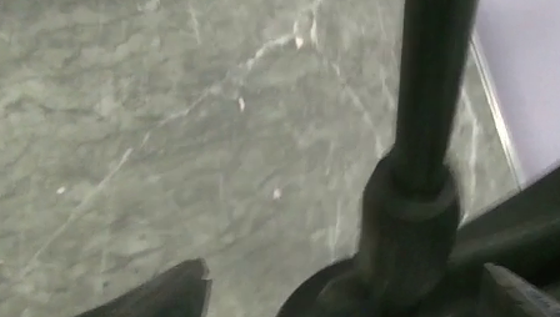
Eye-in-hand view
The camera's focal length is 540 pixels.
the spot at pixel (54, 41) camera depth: 34.6 cm.
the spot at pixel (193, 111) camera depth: 37.3 cm.
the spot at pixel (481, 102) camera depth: 51.1 cm.
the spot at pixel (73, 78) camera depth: 34.5 cm.
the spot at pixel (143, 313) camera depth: 11.2 cm.
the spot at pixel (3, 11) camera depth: 33.8 cm.
